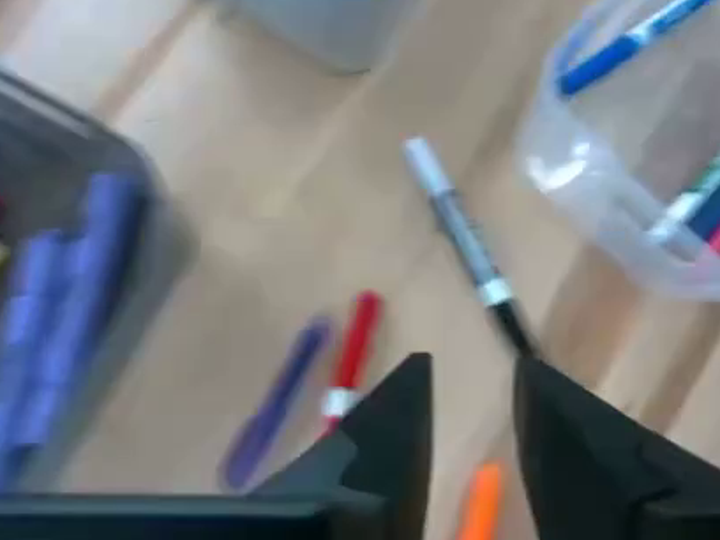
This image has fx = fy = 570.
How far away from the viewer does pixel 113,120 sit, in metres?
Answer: 0.283 metres
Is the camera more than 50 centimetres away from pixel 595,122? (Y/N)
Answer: N
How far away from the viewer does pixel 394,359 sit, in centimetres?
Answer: 27.0 centimetres
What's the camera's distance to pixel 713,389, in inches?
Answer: 10.6 inches
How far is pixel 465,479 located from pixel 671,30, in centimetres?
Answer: 26.2 centimetres
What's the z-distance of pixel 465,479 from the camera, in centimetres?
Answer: 26.3 centimetres
